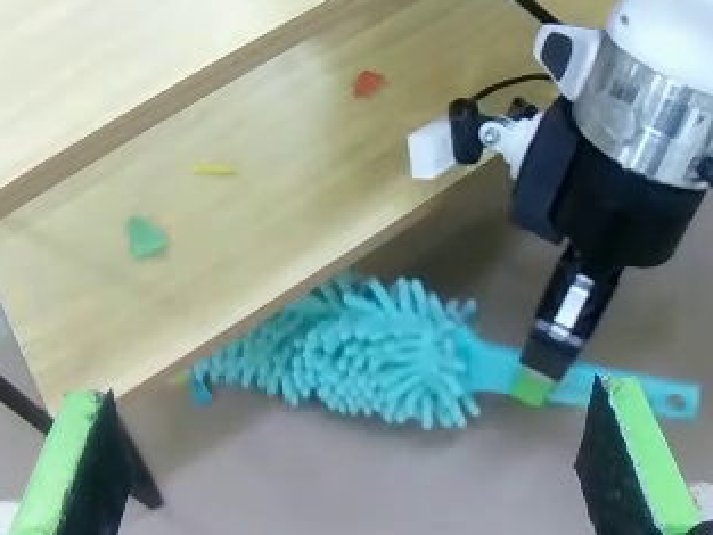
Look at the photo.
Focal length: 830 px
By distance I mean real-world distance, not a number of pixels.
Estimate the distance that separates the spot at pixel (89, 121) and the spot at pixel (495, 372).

The 3D distance between the spot at pixel (89, 121) and the spot at pixel (495, 372) comes to 30.3cm.

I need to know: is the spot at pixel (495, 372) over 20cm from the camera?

Yes

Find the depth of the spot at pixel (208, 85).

Relative to the camera, the spot at pixel (208, 85) sits at a depth of 31.5cm.

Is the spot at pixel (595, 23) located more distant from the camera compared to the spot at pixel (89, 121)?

Yes

